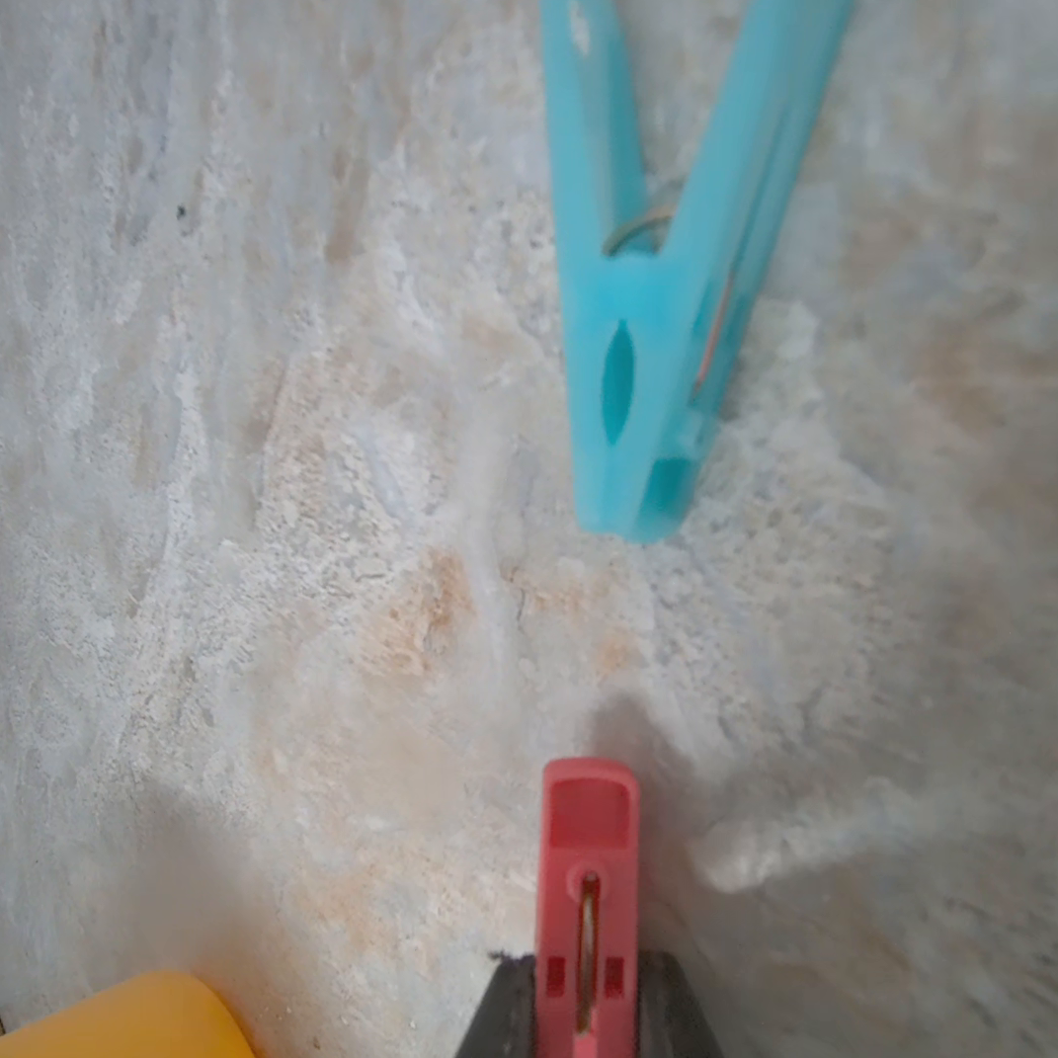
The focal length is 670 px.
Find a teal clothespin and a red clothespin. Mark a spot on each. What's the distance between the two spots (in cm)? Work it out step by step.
Teal clothespin: at (657, 300), depth ≈ 6.7 cm
Red clothespin: at (591, 794), depth ≈ 8.7 cm
Gap in the image plane ≈ 5.2 cm
Depth gap = 8.7 − 6.7 = 2.0 cm
Distance = √(gap in the image plane² + depth gap²) = √(5.2² + 2.0²) = 5.6 cm
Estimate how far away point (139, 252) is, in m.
0.163
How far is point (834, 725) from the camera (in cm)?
7.5
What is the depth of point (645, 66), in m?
0.075
